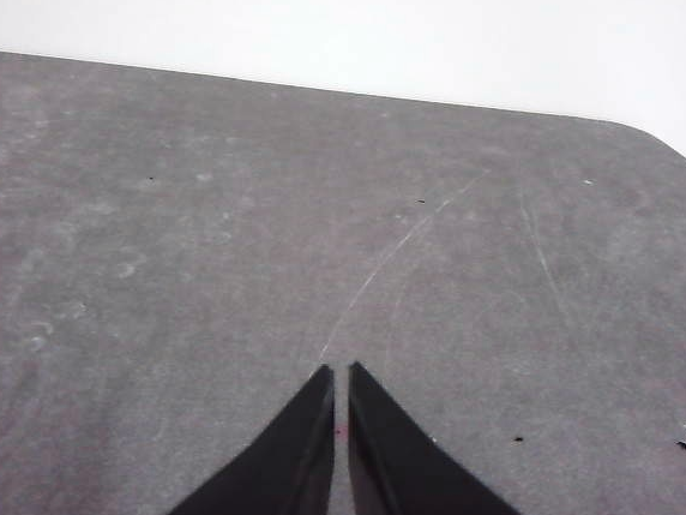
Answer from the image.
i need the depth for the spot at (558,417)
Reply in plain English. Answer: Estimated at 286 millimeters.
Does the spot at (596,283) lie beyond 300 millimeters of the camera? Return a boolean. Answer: true
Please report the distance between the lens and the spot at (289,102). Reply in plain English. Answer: It's roughly 627 millimeters from the lens.
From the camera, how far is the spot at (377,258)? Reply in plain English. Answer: It's about 383 millimeters away.
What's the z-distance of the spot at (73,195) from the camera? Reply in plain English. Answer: Roughly 392 millimeters.
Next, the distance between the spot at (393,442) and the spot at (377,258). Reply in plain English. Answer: approx 298 millimeters
